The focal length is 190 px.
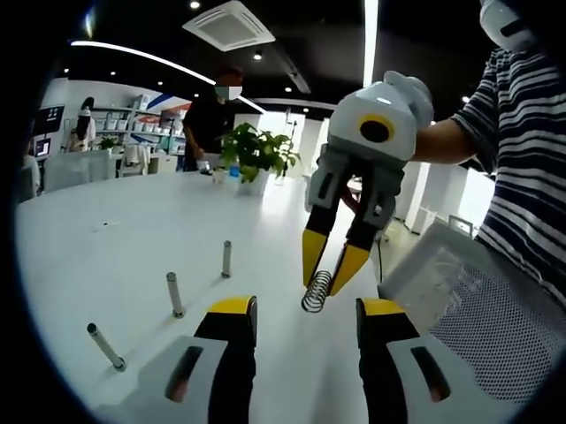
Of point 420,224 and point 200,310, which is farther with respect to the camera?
point 420,224

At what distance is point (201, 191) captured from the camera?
732 millimetres

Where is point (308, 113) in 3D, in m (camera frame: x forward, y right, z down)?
(3.995, 0.233, -2.490)

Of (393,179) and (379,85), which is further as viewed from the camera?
(393,179)

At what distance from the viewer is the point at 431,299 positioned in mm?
213

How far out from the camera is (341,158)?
16.5 cm

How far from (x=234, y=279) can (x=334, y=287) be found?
18.2 cm

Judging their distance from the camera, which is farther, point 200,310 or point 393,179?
point 200,310

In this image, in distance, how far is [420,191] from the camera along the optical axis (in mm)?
3891

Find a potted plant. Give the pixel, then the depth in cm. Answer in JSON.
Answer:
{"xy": [257, 154], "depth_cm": 71.9}

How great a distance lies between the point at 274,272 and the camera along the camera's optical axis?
31.2cm

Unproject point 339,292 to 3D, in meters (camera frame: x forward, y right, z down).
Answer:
(0.293, 0.069, 0.128)

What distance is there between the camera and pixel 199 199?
0.621 m

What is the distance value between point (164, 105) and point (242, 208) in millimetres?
4405

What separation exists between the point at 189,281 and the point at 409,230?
4.754 metres

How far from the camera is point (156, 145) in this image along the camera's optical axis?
276.5cm

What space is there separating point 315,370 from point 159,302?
0.200 m

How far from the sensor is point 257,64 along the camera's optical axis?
8.836ft
